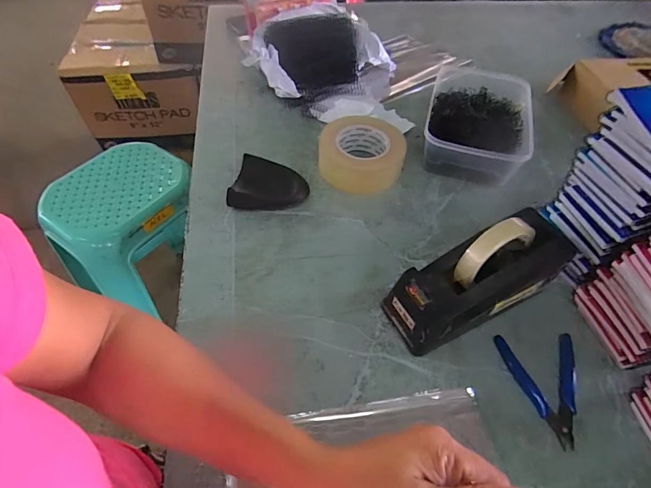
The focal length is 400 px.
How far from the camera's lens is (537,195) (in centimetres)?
62.2

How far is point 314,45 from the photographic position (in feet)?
2.561

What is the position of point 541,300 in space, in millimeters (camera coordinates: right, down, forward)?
(272, 71, 500)

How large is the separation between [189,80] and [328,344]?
4.641ft

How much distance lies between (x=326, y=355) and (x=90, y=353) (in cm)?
24.7

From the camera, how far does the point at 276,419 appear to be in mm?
249

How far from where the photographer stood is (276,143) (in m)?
0.673

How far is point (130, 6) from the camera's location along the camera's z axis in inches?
75.08

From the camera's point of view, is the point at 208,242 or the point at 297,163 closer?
the point at 208,242

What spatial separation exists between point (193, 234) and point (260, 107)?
0.339m

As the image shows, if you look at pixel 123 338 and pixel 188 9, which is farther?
pixel 188 9

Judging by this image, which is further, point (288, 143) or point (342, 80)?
point (342, 80)

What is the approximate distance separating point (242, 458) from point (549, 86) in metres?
0.898

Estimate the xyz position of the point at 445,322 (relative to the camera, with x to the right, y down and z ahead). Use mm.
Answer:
(127, 84, 420)

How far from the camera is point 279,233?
0.555 meters

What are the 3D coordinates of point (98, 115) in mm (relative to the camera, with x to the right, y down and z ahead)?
(-966, -546, 1685)

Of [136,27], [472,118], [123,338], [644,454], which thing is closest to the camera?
[123,338]

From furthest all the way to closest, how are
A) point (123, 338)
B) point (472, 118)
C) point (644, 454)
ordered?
point (472, 118) > point (644, 454) > point (123, 338)

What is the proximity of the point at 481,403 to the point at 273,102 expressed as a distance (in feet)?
2.030

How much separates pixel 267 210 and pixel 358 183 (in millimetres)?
144

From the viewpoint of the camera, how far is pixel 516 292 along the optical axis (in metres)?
0.444

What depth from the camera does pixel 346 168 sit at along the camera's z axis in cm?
59.6

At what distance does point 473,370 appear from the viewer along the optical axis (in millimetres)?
445
